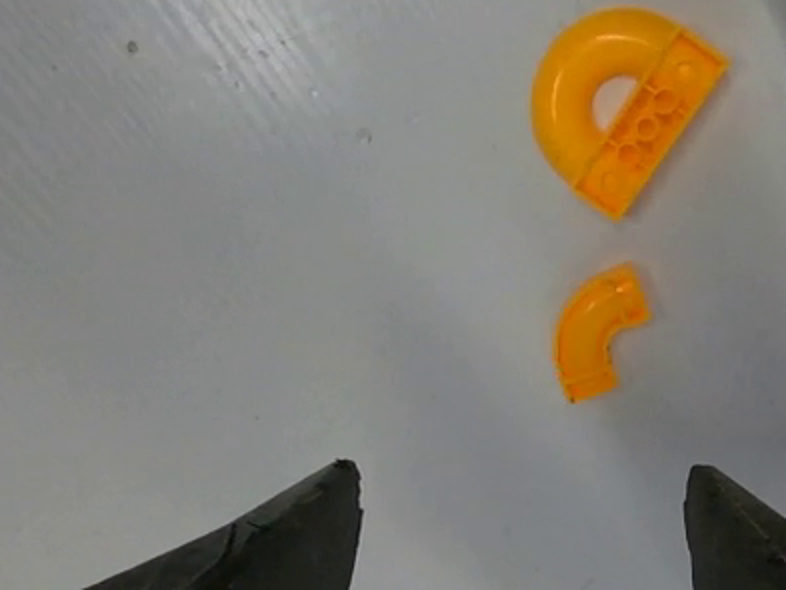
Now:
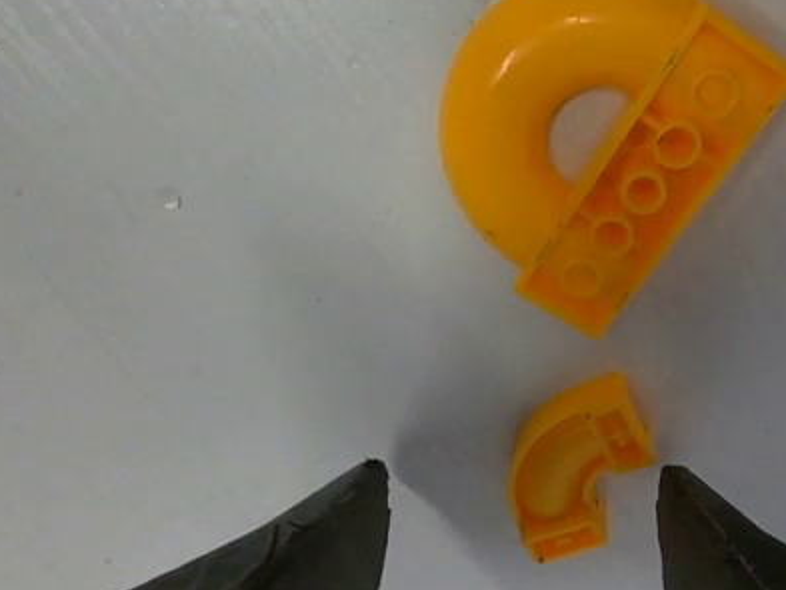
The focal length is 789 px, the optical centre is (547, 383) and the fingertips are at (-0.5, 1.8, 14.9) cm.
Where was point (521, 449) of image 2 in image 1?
[565, 311]
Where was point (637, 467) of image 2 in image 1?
[643, 326]
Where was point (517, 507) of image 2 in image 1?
[559, 355]
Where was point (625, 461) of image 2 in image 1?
[634, 322]
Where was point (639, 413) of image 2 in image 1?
[642, 293]
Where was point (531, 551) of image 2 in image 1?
[565, 391]
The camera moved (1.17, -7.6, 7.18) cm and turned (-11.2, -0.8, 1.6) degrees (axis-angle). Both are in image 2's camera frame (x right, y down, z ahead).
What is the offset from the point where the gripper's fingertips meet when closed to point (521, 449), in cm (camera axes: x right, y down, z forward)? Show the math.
Match in image 1: (565, 311)
Lens distortion: small
Corrected for the turn = (565, 311) rotated by (11.2, 0.8, -1.6) degrees = (573, 150)
Shift in y = 150 - 449 = -299 px
Pixels from centre = 150 - 383 = -233 px
Depth = (focal length * move down - pixels from centre * move ahead) / shift = (789 * (-7.6) - (-233) * 7.18) / (-299) = (-5996.4 - (-1672.94)) / (-299) = -4323.46 / (-299) = 14.5 cm
Right of the camera = (x - centre x) * depth / focal length = (521 - 547) * 14.5 / 789 = -0.5 cm
Down from the camera = (y - centre y) * depth / focal length = (449 - 383) * 14.5 / 789 = 1.2 cm
From the fingertips = (right, down, depth) - fingertips = (-0.5, 1.2, 14.5) - (-0.5, 1.8, 14.9) = (0.0, -0.6, -0.4) cm
Between the fingers? yes
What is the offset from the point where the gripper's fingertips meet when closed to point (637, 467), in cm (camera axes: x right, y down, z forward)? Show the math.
Match in image 1: (643, 326)
Lens distortion: small
Corrected for the turn = (643, 326) rotated by (11.2, 0.8, -1.6) degrees = (654, 163)
Shift in y = 163 - 467 = -304 px
Pixels from centre = 163 - 383 = -220 px
Depth = (focal length * move down - pixels from centre * move ahead) / shift = (789 * (-7.6) - (-220) * 7.18) / (-304) = (-5996.4 - (-1579.6)) / (-304) = -4416.8 / (-304) = 14.5 cm
Right of the camera = (x - centre x) * depth / focal length = (637 - 547) * 14.5 / 789 = 1.7 cm
Down from the camera = (y - centre y) * depth / focal length = (467 - 383) * 14.5 / 789 = 1.5 cm
From the fingertips = (right, down, depth) - fingertips = (1.7, 1.5, 14.5) - (-0.5, 1.8, 14.9) = (2.2, -0.3, -0.4) cm
Between the fingers? maybe
